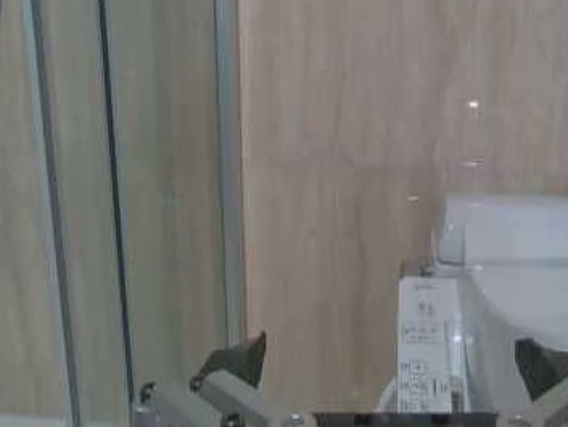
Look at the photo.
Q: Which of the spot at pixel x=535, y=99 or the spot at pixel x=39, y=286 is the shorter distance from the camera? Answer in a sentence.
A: The spot at pixel x=535, y=99 is nearer the lens.
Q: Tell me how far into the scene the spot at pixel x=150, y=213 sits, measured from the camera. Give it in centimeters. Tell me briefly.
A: Roughly 71.6 centimetres.
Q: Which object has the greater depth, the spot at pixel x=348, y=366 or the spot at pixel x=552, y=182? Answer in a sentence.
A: The spot at pixel x=348, y=366 is further.
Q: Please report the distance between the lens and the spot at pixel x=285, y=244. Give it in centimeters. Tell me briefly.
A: About 101.1 centimetres.
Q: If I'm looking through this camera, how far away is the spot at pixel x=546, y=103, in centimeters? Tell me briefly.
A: About 86.6 centimetres.
